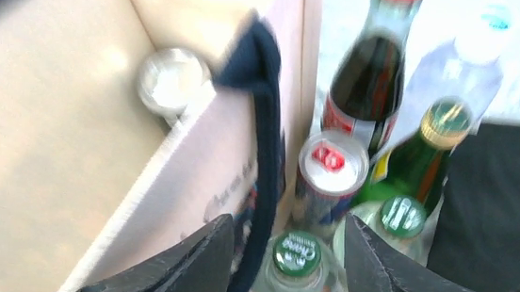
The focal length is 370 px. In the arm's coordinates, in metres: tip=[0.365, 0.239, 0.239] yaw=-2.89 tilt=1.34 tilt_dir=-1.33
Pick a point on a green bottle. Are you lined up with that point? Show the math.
Green bottle: pixel (411, 170)
Where the gripper would land if it went straight down: (288, 260)
Offset right in the image ≈ 0.088 m
Offset up in the image ≈ 0.078 m
Image right, in the arm's axes = (cos(yaw), sin(yaw)) = (cos(-2.89), sin(-2.89)) = (-0.969, -0.249)
Image up, in the arm's axes = (-sin(yaw), cos(yaw)) = (0.249, -0.969)
Move = offset right × image right + offset up × image up = 0.088 × (-0.969, -0.249) + 0.078 × (0.249, -0.969) = (-0.066, -0.097) m
Goal = tip + move = (0.365, 0.239) + (-0.066, -0.097) = (0.299, 0.142) m
Length of the move = √((-0.066)² + (-0.097)²) = 0.117 m
Lined up (within 0.02 m)? 0.117 ≥ 0.02, so no
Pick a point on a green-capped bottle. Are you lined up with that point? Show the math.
Green-capped bottle: pixel (294, 288)
Where the gripper would land if it went straight down: (288, 260)
Offset right in the image ≈ 0.003 m
Offset up in the image ≈ -0.009 m
Image right, in the arm's axes = (cos(yaw), sin(yaw)) = (cos(-2.89), sin(-2.89)) = (-0.969, -0.249)
Image up, in the arm's axes = (-sin(yaw), cos(yaw)) = (0.249, -0.969)
Move = offset right × image right + offset up × image up = 0.003 × (-0.969, -0.249) + (-0.009) × (0.249, -0.969) = (-0.005, 0.008) m
Goal = tip + move = (0.365, 0.239) + (-0.005, 0.008) = (0.360, 0.247) m
Length of the move = √((-0.005)² + 0.008²) = 0.009 m
Lined up (within 0.02 m)? 0.009 < 0.02, so yes
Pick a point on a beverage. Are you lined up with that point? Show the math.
Beverage: pixel (333, 160)
Where the gripper would land if it went straight down: (288, 260)
Offset right in the image ≈ 0.032 m
Offset up in the image ≈ 0.083 m
Image right, in the arm's axes = (cos(yaw), sin(yaw)) = (cos(-2.89), sin(-2.89)) = (-0.969, -0.249)
Image up, in the arm's axes = (-sin(yaw), cos(yaw)) = (0.249, -0.969)
Move = offset right × image right + offset up × image up = 0.032 × (-0.969, -0.249) + 0.083 × (0.249, -0.969) = (-0.010, -0.088) m
Goal = tip + move = (0.365, 0.239) + (-0.010, -0.088) = (0.355, 0.151) m
Length of the move = √((-0.010)² + (-0.088)²) = 0.089 m
Lined up (within 0.02 m)? 0.089 ≥ 0.02, so no
